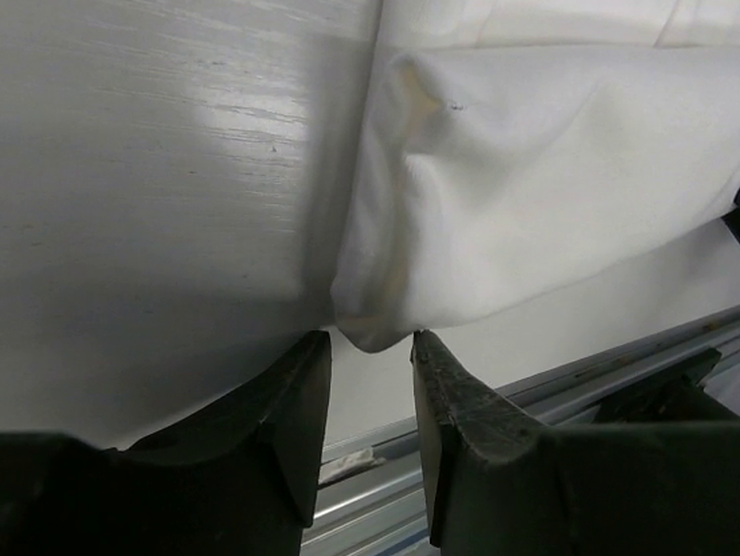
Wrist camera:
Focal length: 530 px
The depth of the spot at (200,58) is 93 millimeters.
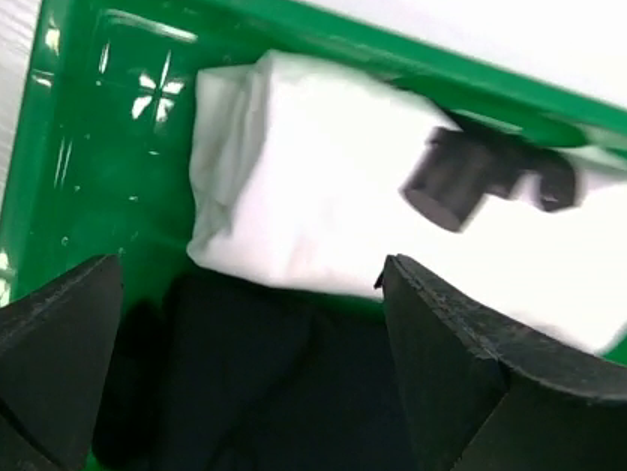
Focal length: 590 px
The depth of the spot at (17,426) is 90 millimeters.
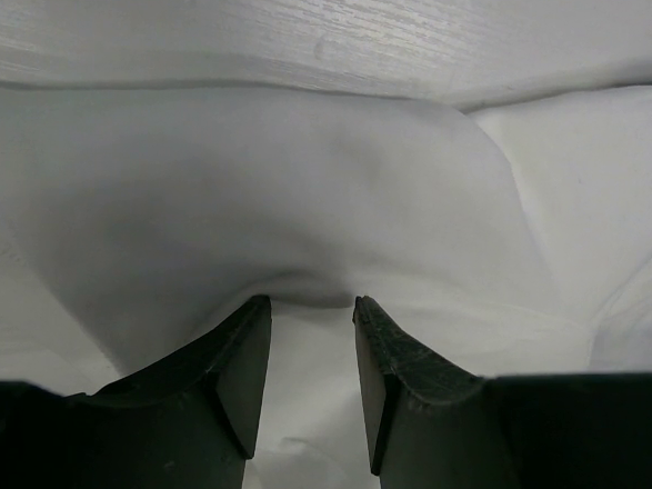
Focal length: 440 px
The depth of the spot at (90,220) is 122 millimeters.
